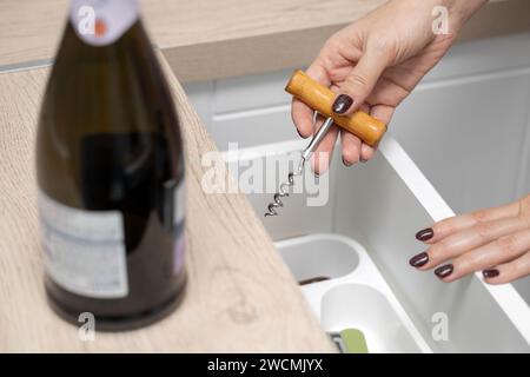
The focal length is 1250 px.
**Does the camera see the spot at (218, 13) at a greater distance than the spot at (48, 190)? Yes or no?**
yes

**Does the camera see the corkscrew at (324, 108) at a greater distance than the spot at (91, 138)? Yes or no?**
yes

**How far off is the corkscrew shaft at (300, 167) from whoever took this picture? No need to be exact.**
867 mm

**Work out how far the spot at (296, 38) is from the camera's viewpoint. No need to be exact.**
955 mm

